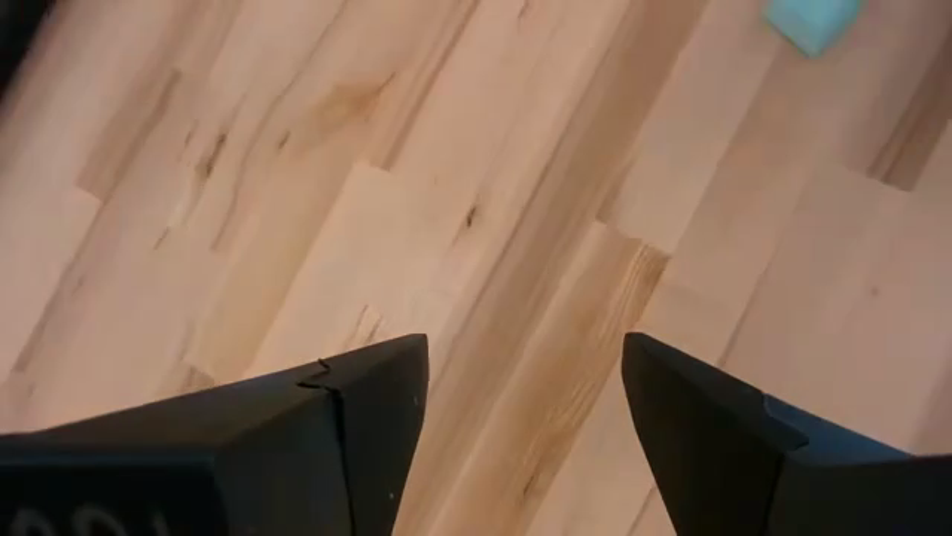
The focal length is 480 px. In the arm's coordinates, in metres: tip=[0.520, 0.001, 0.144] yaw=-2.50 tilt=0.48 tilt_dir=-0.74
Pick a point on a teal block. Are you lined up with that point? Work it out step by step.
Teal block: at (811, 21)
Spot straight below the gripper: (527, 342)
Error right in the picture ~ 0.145 m
Error up in the picture ~ 0.161 m
Picture right, in the arm's axes = (cos(yaw), sin(yaw)) = (cos(-2.50), sin(-2.50)) = (-0.801, -0.598)
Picture up, in the arm's axes = (-sin(yaw), cos(yaw)) = (0.598, -0.801)
Move = error right * picture right + error up * picture up = 0.145 * (-0.801, -0.598) + 0.161 * (0.598, -0.801) = (-0.020, -0.216) m
New position = tip + move = (0.520, 0.001) + (-0.020, -0.216) = (0.500, -0.215) m
Length of the move = sqrt((-0.020)**2 + (-0.216)**2) = 0.217 m
Lined up (within 0.02 m)? 0.217 >= 0.02, so no
